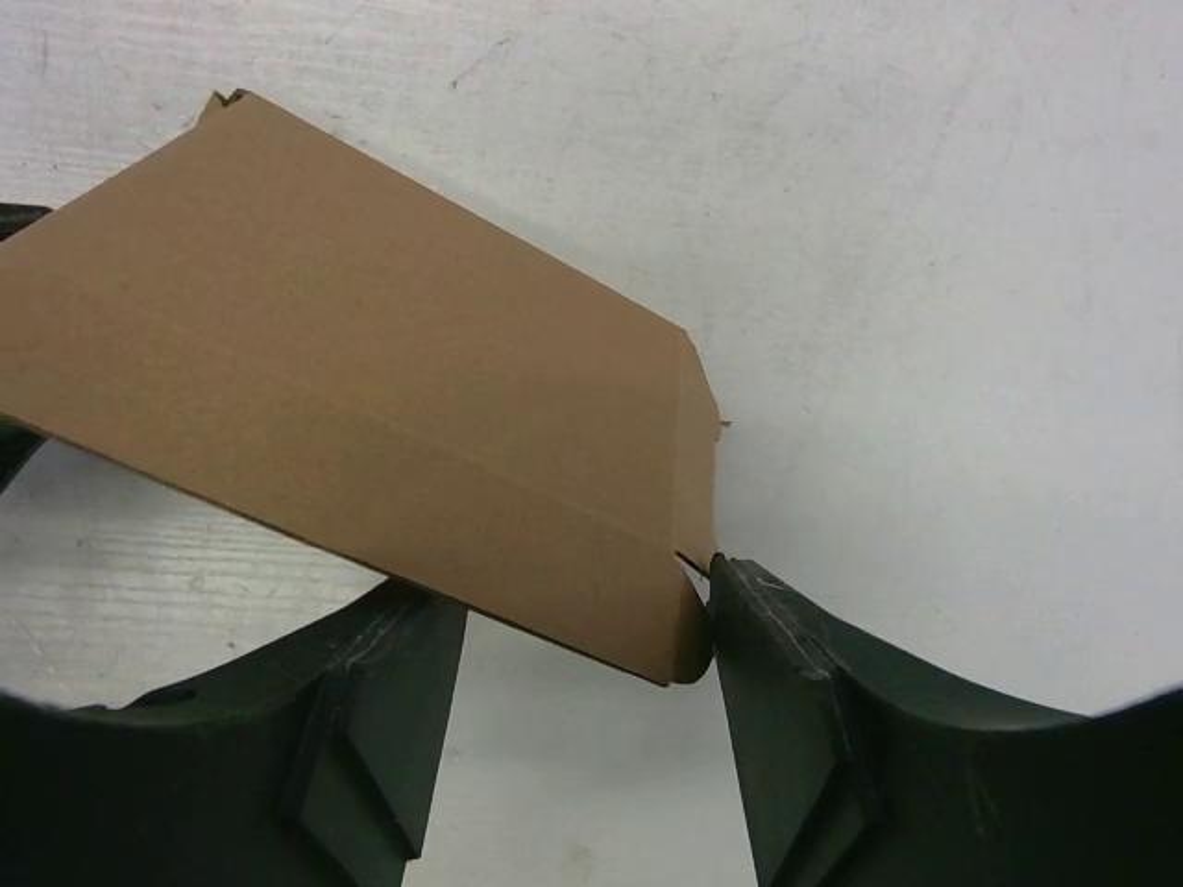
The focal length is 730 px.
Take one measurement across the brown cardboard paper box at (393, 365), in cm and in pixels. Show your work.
True size ~ 15.0 cm
Edge pixels: (44, 220), (711, 498)
Size in the image = sqrt((711 - 44)**2 + (498 - 220)**2) = 723 px
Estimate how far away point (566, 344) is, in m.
0.18
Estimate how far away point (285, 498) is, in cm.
11.4
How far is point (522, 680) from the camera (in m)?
0.22
